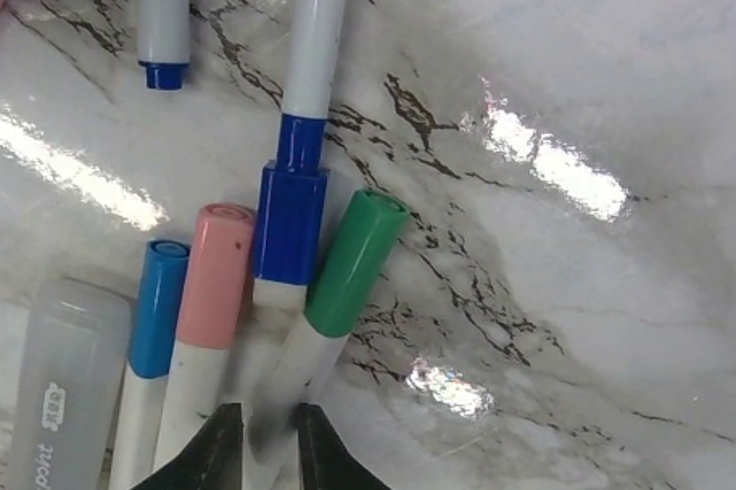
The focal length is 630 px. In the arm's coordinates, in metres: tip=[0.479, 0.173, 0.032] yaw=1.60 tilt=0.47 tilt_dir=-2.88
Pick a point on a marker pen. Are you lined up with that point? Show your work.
Marker pen: at (218, 268)
Where the gripper would land: (272, 411)
Error right in the picture ≈ -0.010 m
Error up in the picture ≈ 0.037 m
Picture right, in the arm's axes = (cos(yaw), sin(yaw)) = (cos(1.60), sin(1.60)) = (-0.029, 1.000)
Picture up, in the arm's axes = (-sin(yaw), cos(yaw)) = (-1.000, -0.029)
Move = error right * picture right + error up * picture up = -0.010 * (-0.029, 1.000) + 0.037 * (-1.000, -0.029) = (-0.037, -0.011) m
Goal = tip + move = (0.479, 0.173) + (-0.037, -0.011) = (0.442, 0.162) m
Length of the move = sqrt((-0.037)^2 + (-0.011)^2) = 0.039 m
Lined up (within 0.02 m)? 0.039 >= 0.02, so no
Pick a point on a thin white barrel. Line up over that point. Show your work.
Thin white barrel: at (318, 45)
Where the gripper would land: (272, 411)
Error right in the picture ≈ 0.011 m
Error up in the picture ≈ 0.080 m
Picture right, in the arm's axes = (cos(yaw), sin(yaw)) = (cos(1.60), sin(1.60)) = (-0.029, 1.000)
Picture up, in the arm's axes = (-sin(yaw), cos(yaw)) = (-1.000, -0.029)
Move = error right * picture right + error up * picture up = 0.011 * (-0.029, 1.000) + 0.080 * (-1.000, -0.029) = (-0.080, 0.009) m
Goal = tip + move = (0.479, 0.173) + (-0.080, 0.009) = (0.399, 0.182) m
Length of the move = sqrt((-0.080)^2 + 0.009^2) = 0.081 m
Lined up before moving (within 0.02 m)? 0.081 >= 0.02, so no
